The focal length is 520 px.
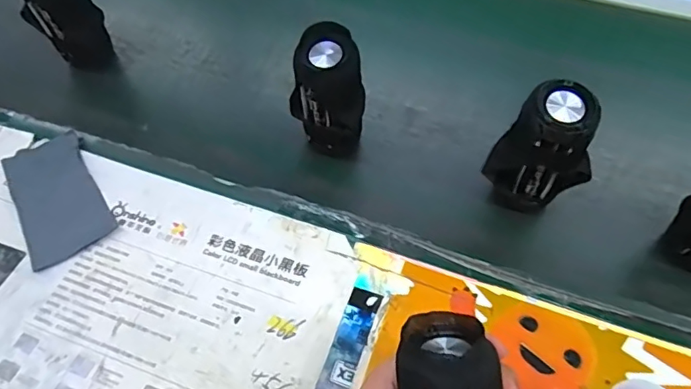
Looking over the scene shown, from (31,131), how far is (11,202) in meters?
0.097

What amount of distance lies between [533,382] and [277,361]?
0.222 m

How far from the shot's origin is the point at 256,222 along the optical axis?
54.4 centimetres

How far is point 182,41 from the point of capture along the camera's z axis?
724mm

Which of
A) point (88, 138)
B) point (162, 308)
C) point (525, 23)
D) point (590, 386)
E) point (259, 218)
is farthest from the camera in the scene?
point (525, 23)

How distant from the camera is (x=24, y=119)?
0.620 meters

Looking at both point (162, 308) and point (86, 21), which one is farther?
point (86, 21)

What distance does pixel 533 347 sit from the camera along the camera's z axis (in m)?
0.470

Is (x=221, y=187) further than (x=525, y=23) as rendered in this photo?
No

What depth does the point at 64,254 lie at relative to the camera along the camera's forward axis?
52.1cm

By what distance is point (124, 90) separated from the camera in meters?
0.678

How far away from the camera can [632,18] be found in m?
0.825

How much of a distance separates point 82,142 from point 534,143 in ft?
1.609

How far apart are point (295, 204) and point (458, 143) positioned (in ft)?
0.716

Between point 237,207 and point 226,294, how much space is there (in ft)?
0.317

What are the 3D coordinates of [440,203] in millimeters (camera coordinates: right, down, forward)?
(110, 10, 604)

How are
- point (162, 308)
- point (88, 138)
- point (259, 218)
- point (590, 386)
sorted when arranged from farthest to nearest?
point (88, 138) → point (259, 218) → point (162, 308) → point (590, 386)

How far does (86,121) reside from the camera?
0.637m

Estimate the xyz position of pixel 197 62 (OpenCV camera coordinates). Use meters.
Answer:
(-0.203, -0.181, 0.709)

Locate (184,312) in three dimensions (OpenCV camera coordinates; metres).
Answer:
(-0.150, 0.110, 0.492)

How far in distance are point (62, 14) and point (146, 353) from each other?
42.6 centimetres

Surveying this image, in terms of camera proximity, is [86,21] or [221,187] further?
[86,21]

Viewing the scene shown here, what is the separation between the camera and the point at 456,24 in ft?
2.905
